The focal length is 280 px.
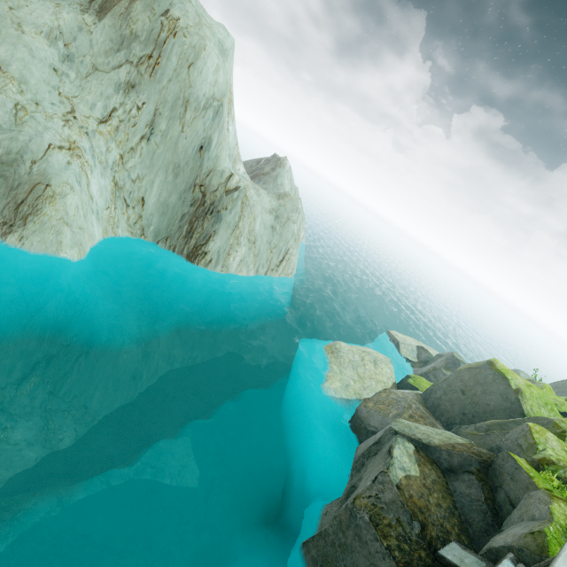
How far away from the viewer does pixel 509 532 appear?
6.75 metres

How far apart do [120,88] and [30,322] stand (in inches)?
532

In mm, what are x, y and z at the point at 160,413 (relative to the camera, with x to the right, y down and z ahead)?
(-8440, 8927, 19500)

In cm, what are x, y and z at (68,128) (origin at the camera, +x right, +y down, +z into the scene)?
(-1064, -770, 1404)

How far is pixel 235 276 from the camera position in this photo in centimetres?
2242

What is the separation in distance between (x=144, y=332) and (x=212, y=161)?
12144mm

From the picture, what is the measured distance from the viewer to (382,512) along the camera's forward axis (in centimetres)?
814

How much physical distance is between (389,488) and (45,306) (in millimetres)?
16914

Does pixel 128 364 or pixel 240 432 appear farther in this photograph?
pixel 128 364

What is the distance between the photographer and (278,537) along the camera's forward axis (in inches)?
497

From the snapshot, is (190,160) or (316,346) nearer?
(190,160)

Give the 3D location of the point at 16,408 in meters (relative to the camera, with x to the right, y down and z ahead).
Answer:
(-13.56, 6.36, 14.39)

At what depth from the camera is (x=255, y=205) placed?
2155cm

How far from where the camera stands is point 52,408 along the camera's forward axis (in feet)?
51.2

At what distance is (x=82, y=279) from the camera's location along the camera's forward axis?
1499 cm

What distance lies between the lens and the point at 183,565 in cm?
1034

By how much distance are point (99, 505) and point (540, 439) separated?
621 inches

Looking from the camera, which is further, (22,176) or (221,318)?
(221,318)

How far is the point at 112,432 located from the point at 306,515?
41.5 ft

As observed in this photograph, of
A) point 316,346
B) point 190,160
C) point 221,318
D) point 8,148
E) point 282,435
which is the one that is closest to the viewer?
point 8,148

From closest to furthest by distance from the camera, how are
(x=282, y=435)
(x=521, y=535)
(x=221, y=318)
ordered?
(x=521, y=535)
(x=282, y=435)
(x=221, y=318)

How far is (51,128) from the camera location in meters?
13.4

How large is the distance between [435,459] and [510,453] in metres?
2.24
